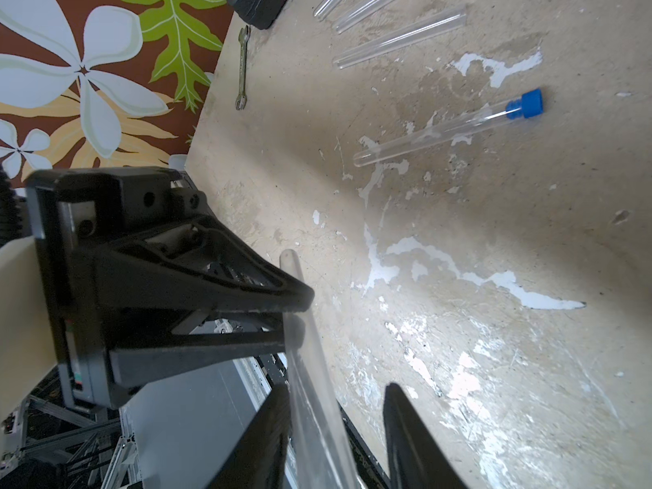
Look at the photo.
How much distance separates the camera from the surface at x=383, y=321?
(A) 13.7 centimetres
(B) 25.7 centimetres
(B) 25.7 centimetres
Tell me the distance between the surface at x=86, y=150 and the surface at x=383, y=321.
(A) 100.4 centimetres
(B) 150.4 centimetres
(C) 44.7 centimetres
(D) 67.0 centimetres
(D) 67.0 centimetres
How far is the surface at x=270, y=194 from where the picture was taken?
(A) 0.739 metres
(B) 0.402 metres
(B) 0.402 metres
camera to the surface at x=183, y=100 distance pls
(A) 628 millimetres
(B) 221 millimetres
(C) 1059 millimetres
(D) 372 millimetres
(A) 628 millimetres
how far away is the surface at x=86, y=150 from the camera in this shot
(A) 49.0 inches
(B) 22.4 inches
(B) 22.4 inches
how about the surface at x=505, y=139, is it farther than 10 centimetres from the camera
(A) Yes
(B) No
(A) Yes
